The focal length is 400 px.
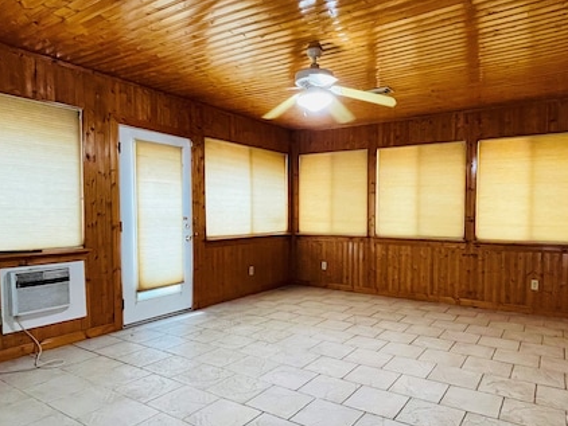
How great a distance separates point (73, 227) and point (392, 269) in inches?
166

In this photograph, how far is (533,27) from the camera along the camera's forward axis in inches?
119

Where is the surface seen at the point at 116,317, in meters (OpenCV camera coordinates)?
(-1.77, 1.13, 4.30)

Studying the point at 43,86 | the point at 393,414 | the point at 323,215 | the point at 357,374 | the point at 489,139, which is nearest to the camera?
the point at 393,414

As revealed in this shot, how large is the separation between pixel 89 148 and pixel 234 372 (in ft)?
8.61

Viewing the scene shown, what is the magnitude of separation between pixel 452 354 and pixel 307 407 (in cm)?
165

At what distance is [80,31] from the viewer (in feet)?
10.7

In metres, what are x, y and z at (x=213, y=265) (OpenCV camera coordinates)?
(-0.95, 0.73, 5.47)

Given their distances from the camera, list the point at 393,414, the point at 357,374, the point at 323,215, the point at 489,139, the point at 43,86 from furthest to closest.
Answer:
the point at 323,215 → the point at 489,139 → the point at 43,86 → the point at 357,374 → the point at 393,414

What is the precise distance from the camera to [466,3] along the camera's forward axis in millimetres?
2708

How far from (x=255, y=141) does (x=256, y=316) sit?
269 centimetres

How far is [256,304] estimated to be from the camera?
5491 millimetres

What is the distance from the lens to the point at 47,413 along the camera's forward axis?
2544 mm

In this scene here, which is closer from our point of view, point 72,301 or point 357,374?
point 357,374

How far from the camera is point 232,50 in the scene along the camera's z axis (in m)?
3.58

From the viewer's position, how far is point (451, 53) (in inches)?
139

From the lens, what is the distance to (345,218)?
6450 millimetres

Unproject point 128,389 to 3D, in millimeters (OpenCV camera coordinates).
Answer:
(-1118, 1278, 2880)

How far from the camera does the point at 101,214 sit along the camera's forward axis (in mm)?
4193

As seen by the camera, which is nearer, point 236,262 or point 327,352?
point 327,352

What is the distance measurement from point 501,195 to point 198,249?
3974mm

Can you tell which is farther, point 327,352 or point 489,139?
point 489,139

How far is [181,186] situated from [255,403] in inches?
121
